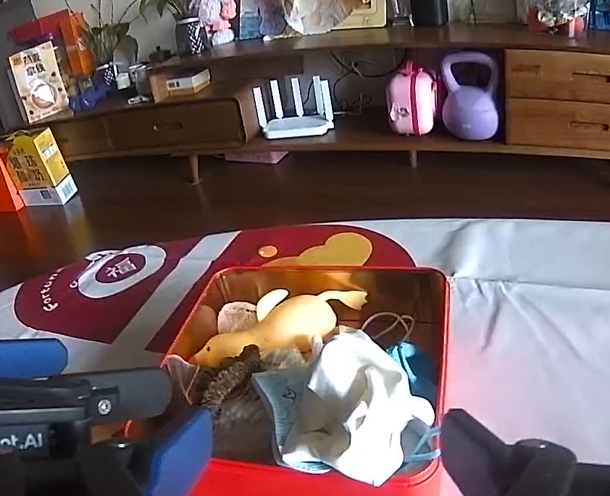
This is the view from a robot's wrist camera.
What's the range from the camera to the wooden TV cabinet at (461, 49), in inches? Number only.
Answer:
57.5
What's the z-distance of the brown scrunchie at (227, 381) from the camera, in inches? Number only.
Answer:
12.8
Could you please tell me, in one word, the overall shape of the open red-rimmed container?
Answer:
Rectangular
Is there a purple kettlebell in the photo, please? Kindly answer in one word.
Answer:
Yes
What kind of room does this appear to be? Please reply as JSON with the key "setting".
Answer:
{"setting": "living room"}
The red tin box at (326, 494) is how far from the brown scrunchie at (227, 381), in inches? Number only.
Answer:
4.0
